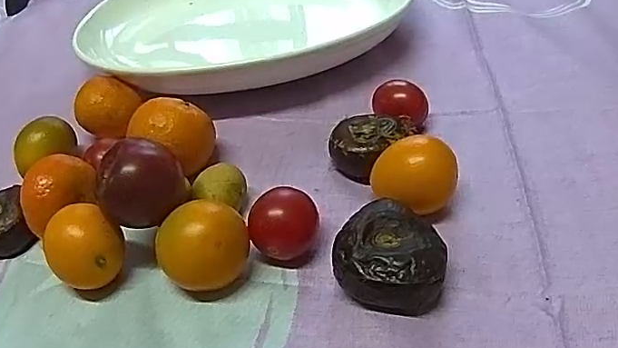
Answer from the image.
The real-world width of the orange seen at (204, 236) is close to 37 mm.
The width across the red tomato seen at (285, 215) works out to 29 mm.
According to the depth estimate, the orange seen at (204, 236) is 213 mm from the camera.
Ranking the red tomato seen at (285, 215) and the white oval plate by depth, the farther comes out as the white oval plate.
